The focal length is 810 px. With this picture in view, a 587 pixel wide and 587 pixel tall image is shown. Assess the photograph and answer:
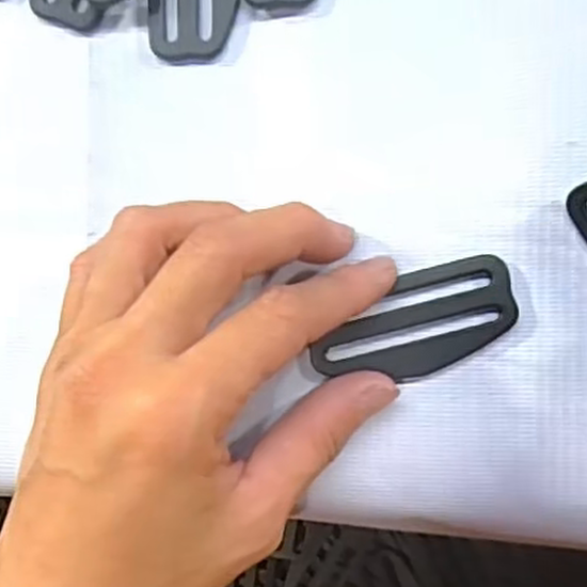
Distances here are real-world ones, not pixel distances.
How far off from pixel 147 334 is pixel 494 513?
0.114m

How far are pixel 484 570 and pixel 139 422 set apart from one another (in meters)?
0.270

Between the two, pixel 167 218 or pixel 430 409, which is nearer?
pixel 167 218

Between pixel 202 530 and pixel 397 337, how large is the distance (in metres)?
0.079

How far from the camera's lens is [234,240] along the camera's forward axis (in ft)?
0.657

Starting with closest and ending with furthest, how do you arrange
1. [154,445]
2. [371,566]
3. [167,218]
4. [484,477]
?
1. [154,445]
2. [167,218]
3. [484,477]
4. [371,566]

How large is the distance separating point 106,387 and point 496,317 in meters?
0.111

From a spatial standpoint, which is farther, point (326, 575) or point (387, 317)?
point (326, 575)

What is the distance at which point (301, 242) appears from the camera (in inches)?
8.47

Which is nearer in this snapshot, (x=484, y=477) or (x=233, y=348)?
(x=233, y=348)

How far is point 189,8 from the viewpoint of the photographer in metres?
0.241

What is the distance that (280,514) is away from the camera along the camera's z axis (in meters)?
0.207

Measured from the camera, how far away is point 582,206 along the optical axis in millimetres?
228

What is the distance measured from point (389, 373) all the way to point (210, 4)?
0.120 m

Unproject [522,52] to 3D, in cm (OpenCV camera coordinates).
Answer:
(6.4, -6.7, 23.6)

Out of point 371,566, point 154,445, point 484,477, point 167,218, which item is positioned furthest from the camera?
point 371,566

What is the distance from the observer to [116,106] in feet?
0.799

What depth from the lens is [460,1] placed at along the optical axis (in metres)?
0.239

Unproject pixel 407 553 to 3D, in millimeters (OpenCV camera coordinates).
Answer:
(56, 128, 393)

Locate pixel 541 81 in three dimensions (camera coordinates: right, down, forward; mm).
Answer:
(69, -59, 235)

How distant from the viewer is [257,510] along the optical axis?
0.204 meters

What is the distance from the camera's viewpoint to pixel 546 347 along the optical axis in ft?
0.760
